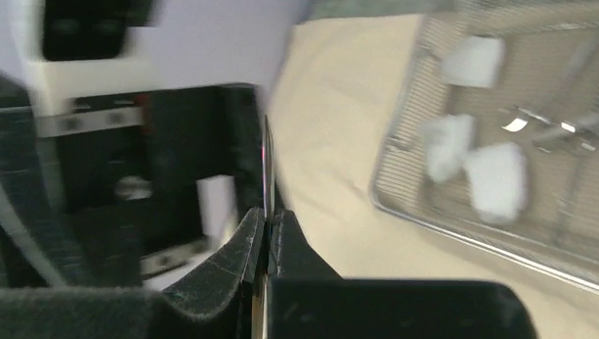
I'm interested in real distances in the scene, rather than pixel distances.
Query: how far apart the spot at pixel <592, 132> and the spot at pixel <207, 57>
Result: 59.0 cm.
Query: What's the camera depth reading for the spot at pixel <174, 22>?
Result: 70.5 cm.
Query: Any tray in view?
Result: Yes.
